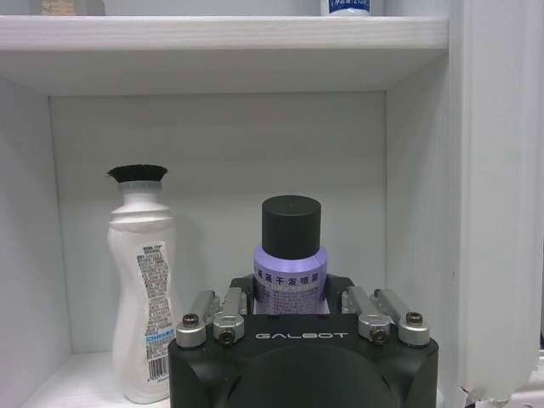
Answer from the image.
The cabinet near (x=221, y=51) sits 172 millimeters from the camera.
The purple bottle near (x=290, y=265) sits 197 millimeters from the camera.
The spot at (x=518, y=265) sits 162 millimeters from the camera.
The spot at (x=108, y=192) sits 257 millimeters from the camera.
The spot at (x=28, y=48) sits 160 millimeters from the camera.
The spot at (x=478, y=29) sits 157 millimeters from the camera.
